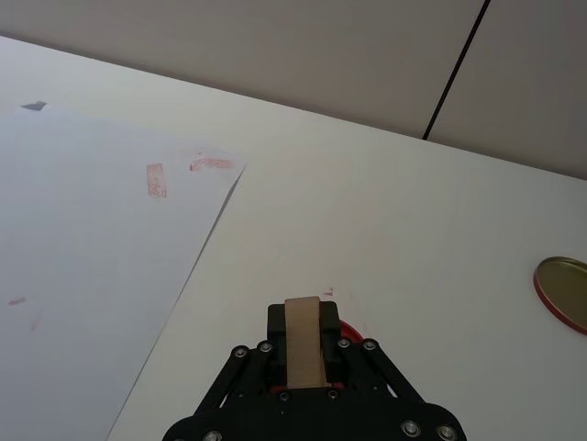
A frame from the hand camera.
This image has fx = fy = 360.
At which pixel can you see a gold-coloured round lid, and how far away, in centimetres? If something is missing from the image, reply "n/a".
column 563, row 292, 27 cm
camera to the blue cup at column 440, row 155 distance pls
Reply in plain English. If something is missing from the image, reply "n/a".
n/a
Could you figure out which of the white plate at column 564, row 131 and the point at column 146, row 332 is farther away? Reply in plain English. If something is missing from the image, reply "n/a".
n/a
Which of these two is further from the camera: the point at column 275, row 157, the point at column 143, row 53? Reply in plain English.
Between the point at column 275, row 157 and the point at column 143, row 53, the object deeper in the scene is the point at column 143, row 53.
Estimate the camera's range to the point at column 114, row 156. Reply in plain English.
Relative to the camera, the point at column 114, row 156 sits at a depth of 29 cm.
